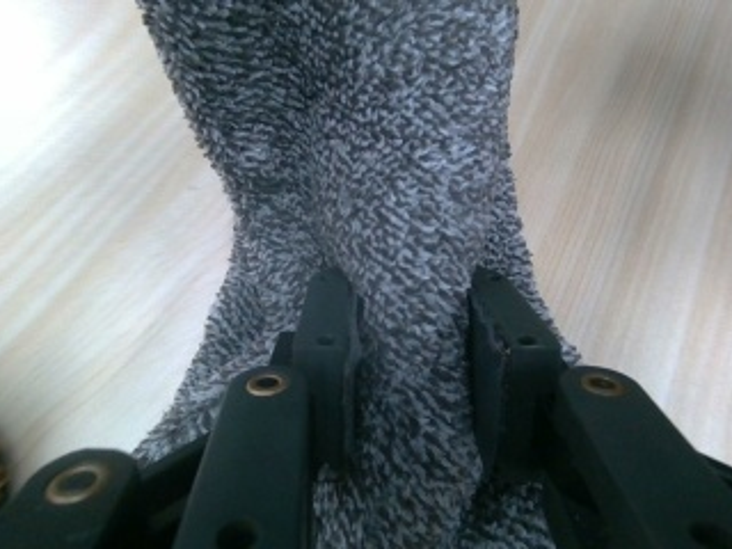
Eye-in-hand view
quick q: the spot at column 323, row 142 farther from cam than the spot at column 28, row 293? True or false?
false
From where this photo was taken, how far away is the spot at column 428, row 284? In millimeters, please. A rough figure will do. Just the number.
77
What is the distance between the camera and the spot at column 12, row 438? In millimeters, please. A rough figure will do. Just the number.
132
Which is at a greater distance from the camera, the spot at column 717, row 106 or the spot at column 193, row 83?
spot at column 717, row 106
